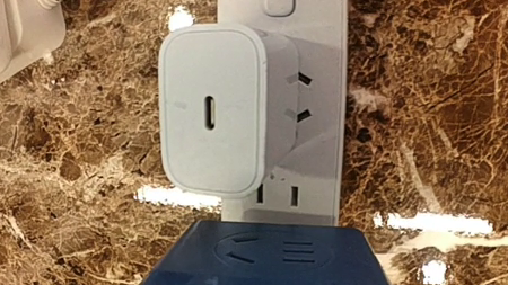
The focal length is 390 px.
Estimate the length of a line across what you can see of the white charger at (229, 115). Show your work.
True size ≈ 4.2 cm
Opposite edges: (229, 24), (229, 197)
Size in pixels = 197 - 24 = 173 px
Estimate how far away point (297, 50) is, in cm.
11.9
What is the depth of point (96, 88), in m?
0.176
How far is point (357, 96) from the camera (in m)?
0.145
